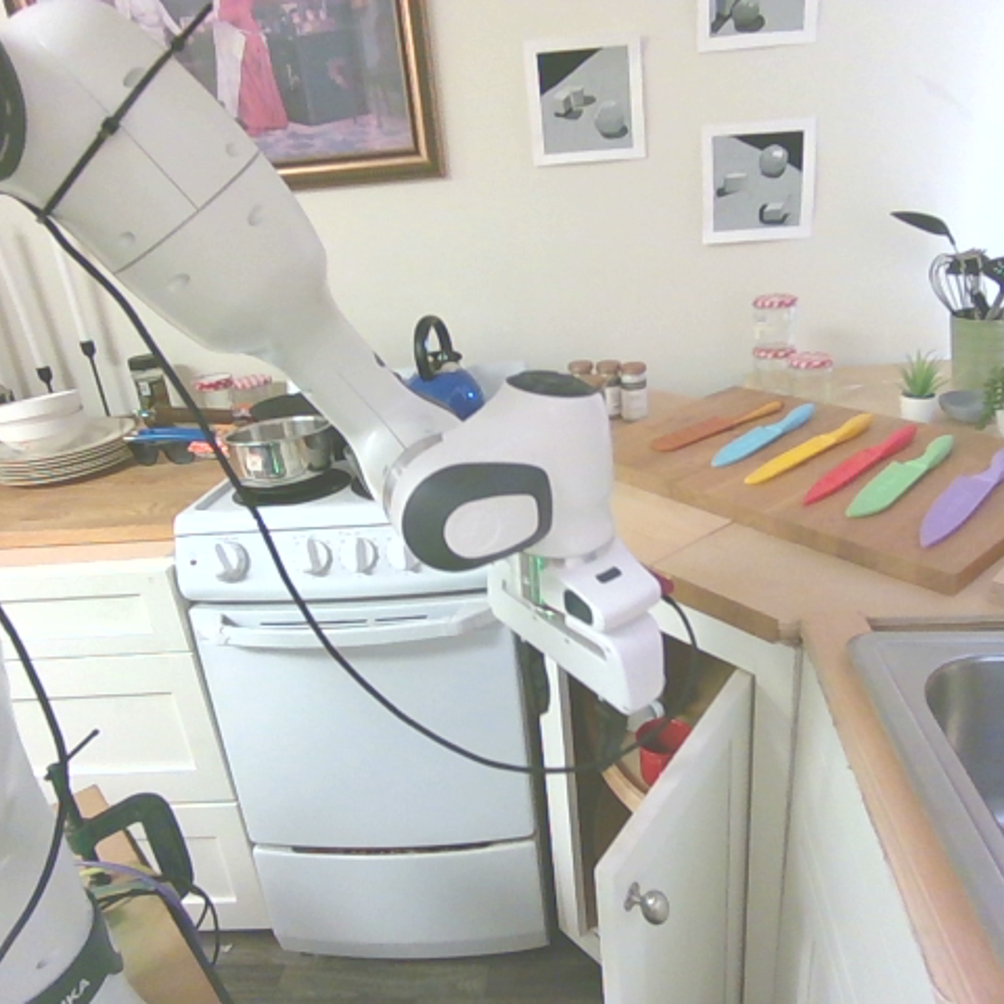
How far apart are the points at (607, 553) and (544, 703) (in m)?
0.21
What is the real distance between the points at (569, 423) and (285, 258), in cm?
22.5
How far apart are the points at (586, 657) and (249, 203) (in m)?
0.42
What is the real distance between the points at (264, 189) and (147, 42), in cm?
8.5
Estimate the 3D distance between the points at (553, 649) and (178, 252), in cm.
43.4
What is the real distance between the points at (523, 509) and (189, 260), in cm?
26.5
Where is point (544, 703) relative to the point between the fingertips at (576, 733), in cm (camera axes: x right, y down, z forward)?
-2.9, -2.2, 2.1
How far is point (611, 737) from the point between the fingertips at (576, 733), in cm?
6.2
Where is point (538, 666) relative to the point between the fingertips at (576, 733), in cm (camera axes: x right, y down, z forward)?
-3.5, -6.3, -0.1
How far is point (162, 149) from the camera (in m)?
0.41
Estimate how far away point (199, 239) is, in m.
0.43
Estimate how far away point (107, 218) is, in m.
0.42
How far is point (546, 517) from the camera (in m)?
0.60
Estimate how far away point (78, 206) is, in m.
0.41
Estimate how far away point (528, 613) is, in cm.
73.1
